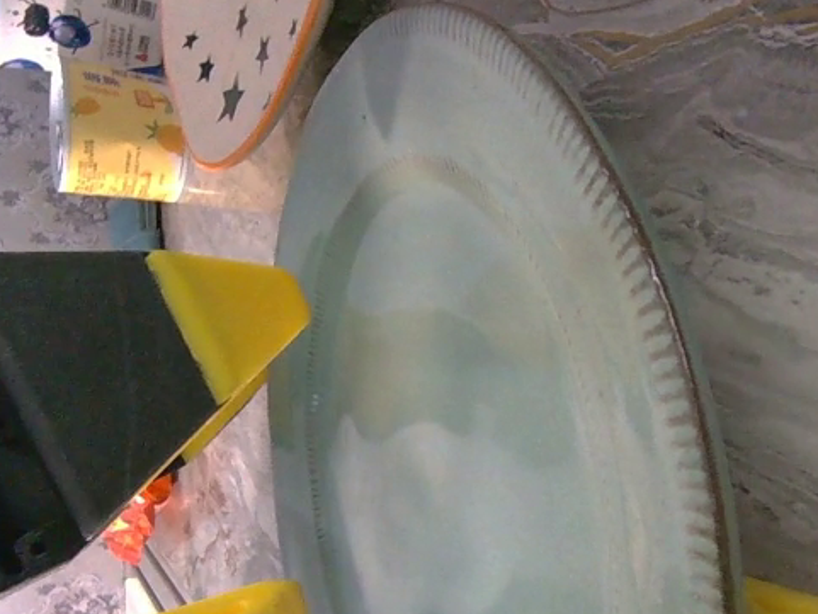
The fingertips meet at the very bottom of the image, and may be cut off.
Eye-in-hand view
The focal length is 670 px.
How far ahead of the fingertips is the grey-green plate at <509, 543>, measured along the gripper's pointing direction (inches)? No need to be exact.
2 inches

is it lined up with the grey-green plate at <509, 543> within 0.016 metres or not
nope

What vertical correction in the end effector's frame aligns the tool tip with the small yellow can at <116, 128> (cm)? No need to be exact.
3 centimetres up

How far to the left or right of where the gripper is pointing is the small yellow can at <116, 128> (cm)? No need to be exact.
21 centimetres left

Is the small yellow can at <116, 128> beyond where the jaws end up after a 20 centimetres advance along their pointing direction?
yep

